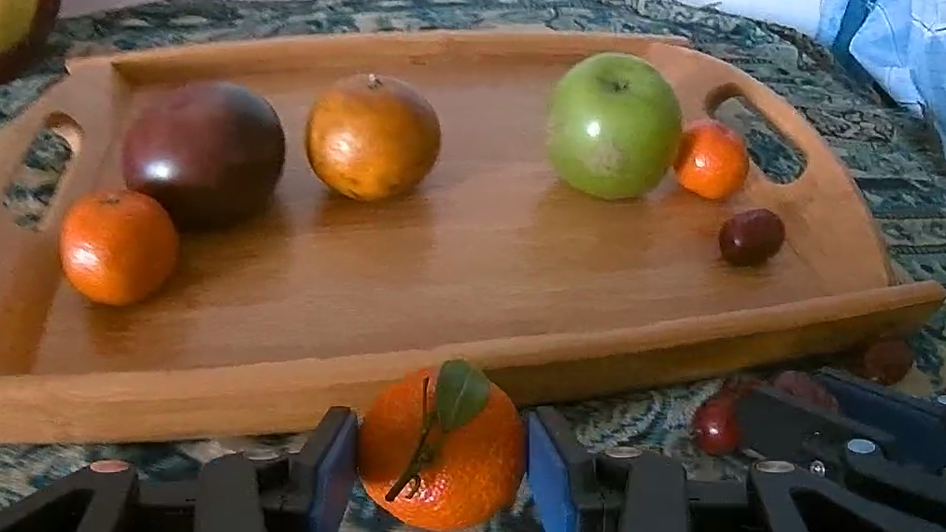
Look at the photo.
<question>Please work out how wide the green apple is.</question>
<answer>55 millimetres</answer>
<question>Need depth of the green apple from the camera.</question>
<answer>264 millimetres</answer>
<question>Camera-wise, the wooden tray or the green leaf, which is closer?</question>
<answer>the green leaf</answer>
